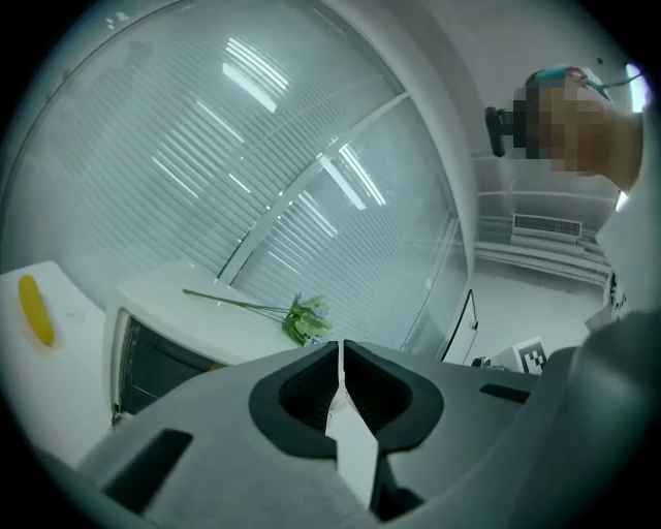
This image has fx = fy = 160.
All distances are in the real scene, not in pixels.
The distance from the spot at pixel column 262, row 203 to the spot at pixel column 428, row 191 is 96.9 centimetres.
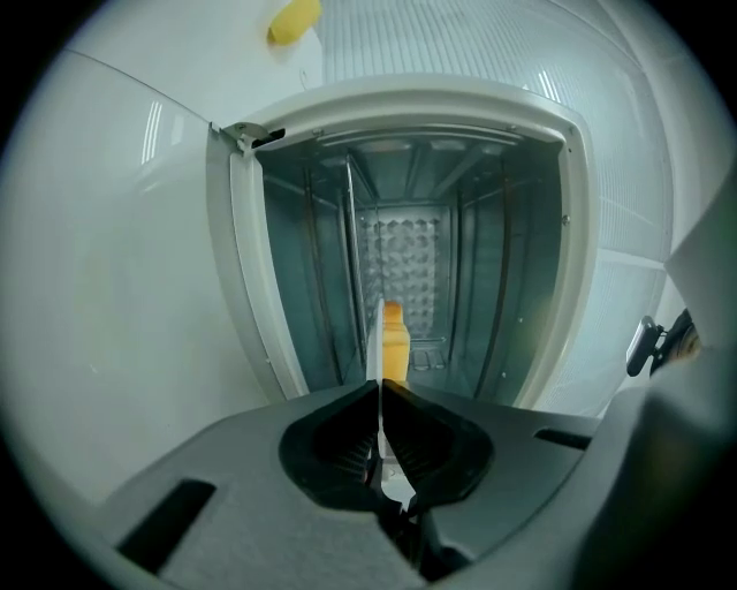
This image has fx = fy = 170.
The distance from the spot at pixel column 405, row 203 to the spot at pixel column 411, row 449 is 33.3 centimetres.
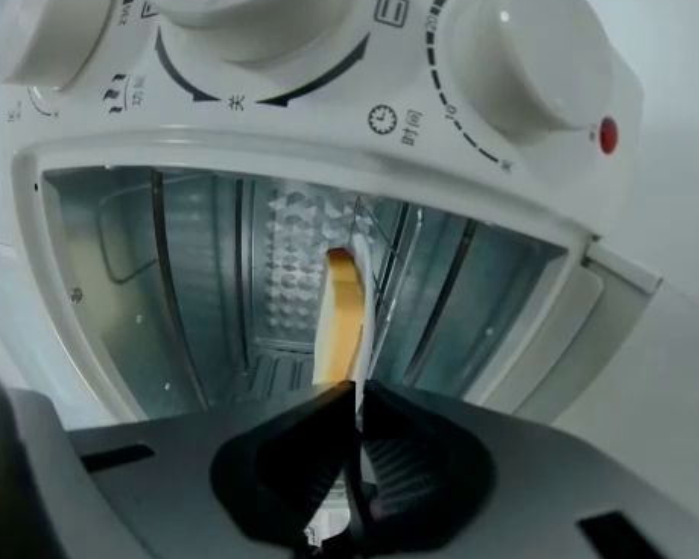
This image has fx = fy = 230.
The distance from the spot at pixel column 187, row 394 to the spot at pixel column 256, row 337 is 19.9 centimetres.
